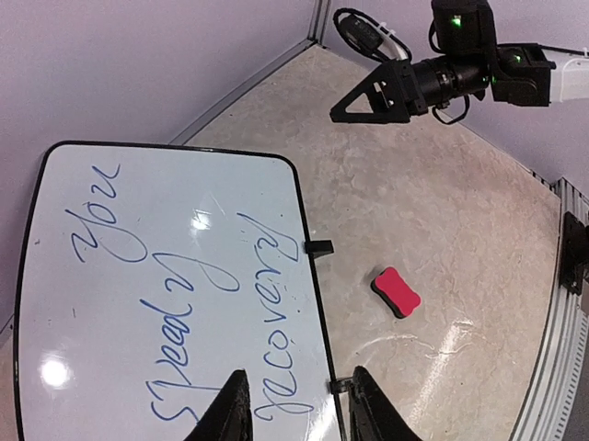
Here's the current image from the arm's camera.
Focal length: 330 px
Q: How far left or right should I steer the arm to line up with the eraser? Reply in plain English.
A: Roughly 14.3cm to the right.
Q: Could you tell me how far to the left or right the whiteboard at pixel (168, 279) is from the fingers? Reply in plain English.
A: For the whiteboard: 12.4cm to the left.
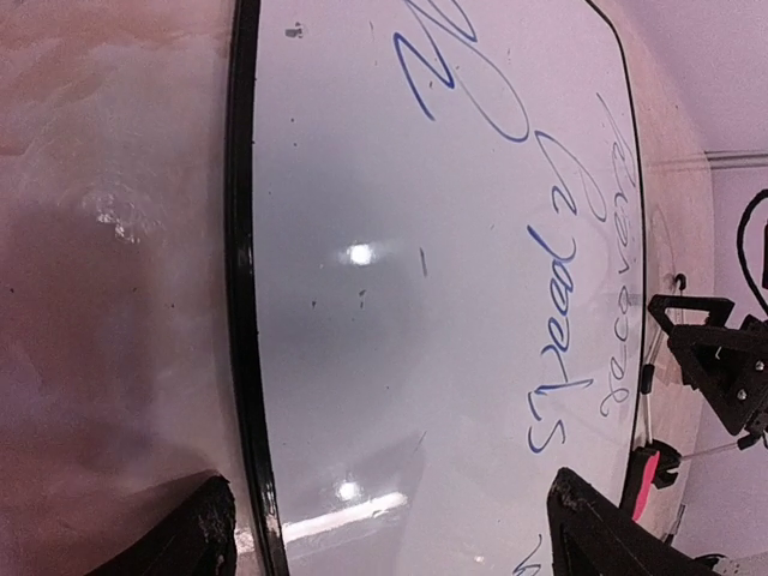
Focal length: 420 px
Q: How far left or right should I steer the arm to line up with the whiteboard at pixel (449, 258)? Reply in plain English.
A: Roughly 2.1cm to the right.
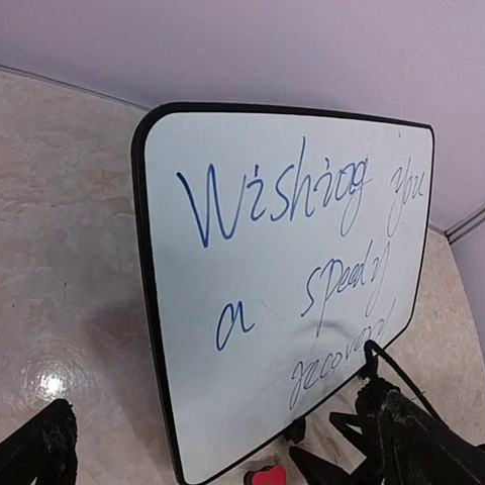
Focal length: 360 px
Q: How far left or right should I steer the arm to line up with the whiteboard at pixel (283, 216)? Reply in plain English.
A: Roughly 4.2cm to the right.
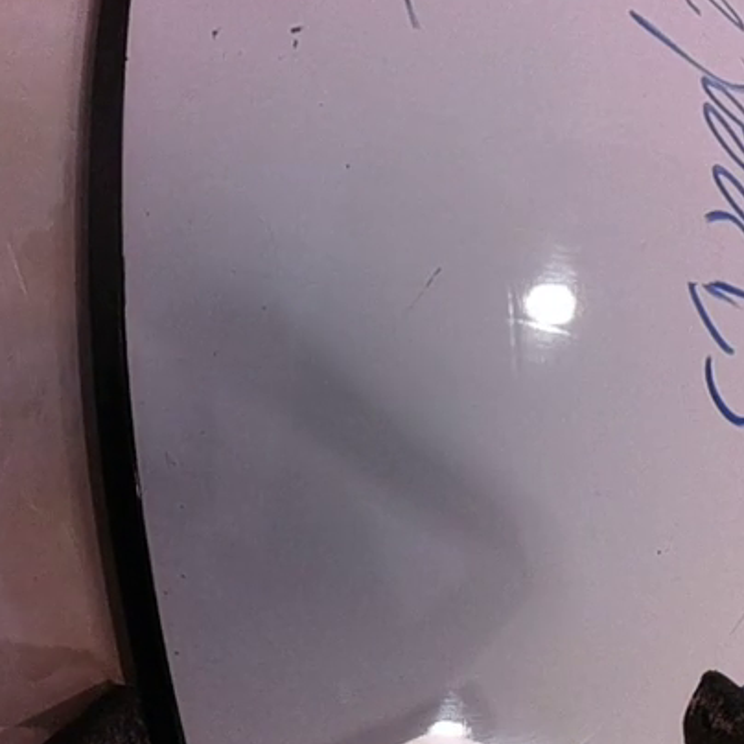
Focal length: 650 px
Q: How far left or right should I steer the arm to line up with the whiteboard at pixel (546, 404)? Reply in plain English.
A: Roughly 2.9cm to the right.
